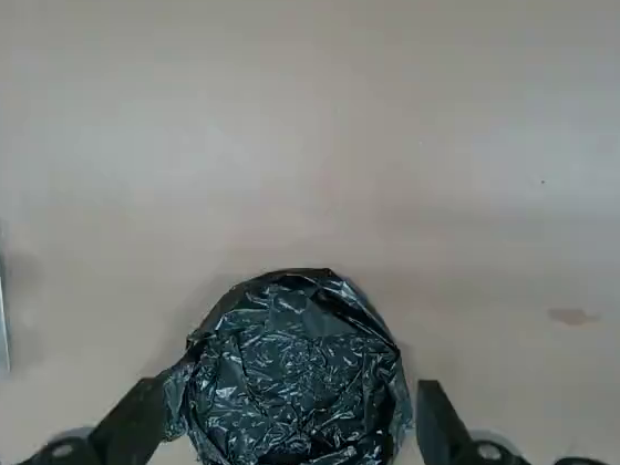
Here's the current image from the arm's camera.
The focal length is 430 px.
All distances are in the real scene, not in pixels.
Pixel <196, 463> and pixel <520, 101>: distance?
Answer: 687 mm
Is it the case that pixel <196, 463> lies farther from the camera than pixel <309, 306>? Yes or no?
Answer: Yes
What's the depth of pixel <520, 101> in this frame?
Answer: 552 mm
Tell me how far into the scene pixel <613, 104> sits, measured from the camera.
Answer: 548 mm
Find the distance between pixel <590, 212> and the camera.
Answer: 567 mm
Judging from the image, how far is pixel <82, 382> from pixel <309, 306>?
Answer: 377 mm
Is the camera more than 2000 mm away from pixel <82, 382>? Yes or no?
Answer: No
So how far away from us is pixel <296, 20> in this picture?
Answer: 552 mm
